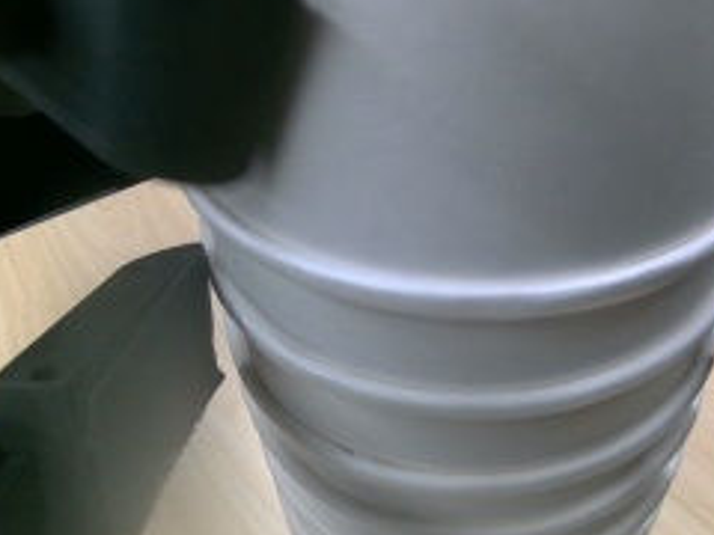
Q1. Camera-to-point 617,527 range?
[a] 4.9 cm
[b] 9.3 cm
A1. [b] 9.3 cm

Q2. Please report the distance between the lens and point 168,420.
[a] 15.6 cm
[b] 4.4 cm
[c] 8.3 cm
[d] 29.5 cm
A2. [c] 8.3 cm

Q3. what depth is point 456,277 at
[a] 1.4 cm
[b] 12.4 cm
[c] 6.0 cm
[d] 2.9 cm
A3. [c] 6.0 cm

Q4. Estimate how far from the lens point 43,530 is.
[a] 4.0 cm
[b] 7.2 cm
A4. [b] 7.2 cm

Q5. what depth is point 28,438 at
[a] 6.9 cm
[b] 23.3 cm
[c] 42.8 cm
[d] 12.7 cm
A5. [a] 6.9 cm

